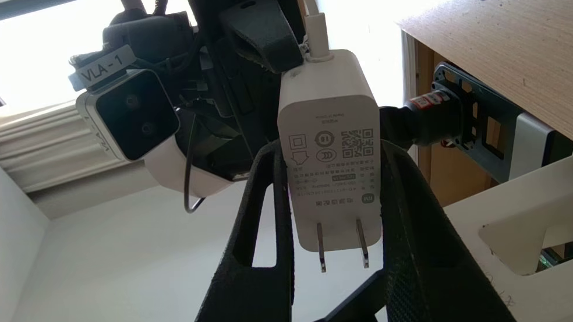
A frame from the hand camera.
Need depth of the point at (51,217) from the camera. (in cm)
I'd say 270.9 centimeters.
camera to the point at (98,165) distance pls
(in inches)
Roughly 101.7 inches from the viewpoint.
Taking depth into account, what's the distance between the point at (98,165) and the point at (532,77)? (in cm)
They're about 269.7 centimeters apart.
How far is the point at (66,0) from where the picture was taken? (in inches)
Around 82.7 inches.
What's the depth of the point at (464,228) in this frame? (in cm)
Depth: 33.9 centimeters.
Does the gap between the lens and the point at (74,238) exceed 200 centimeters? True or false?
true
